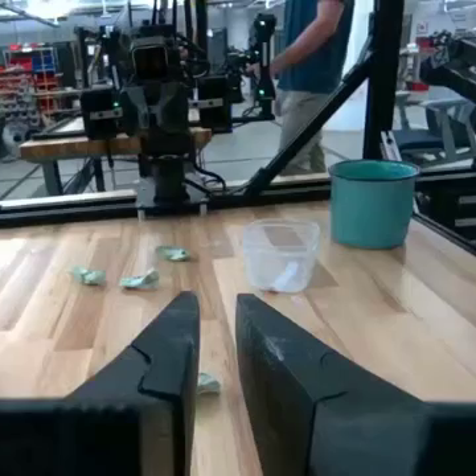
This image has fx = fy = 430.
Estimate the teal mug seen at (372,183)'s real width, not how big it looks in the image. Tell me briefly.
Around 0.096 m across.
